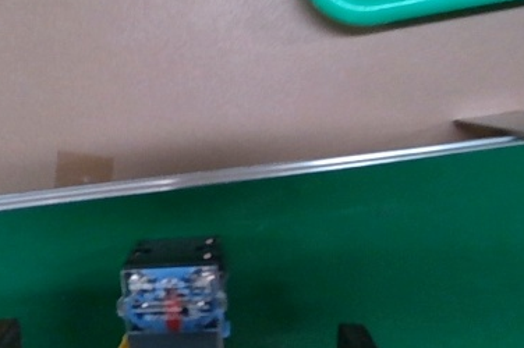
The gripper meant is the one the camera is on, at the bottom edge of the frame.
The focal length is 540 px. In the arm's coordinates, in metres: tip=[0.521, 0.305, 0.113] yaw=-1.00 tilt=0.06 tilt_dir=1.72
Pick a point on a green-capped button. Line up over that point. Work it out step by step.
Green-capped button: at (174, 341)
Where the gripper would land: (185, 331)
Error right in the picture ≈ -0.004 m
Error up in the picture ≈ -0.004 m
Picture right, in the arm's axes = (cos(yaw), sin(yaw)) = (cos(-1.00), sin(-1.00)) = (0.540, -0.841)
Picture up, in the arm's axes = (-sin(yaw), cos(yaw)) = (0.841, 0.540)
Move = error right × picture right + error up × picture up = -0.004 × (0.540, -0.841) + (-0.004) × (0.841, 0.540) = (-0.006, 0.001) m
New position = tip + move = (0.521, 0.305) + (-0.006, 0.001) = (0.515, 0.306) m
Length of the move = √((-0.006)² + 0.001²) = 0.006 m
Already lined up (within 0.02 m)? 0.006 < 0.02, so yes
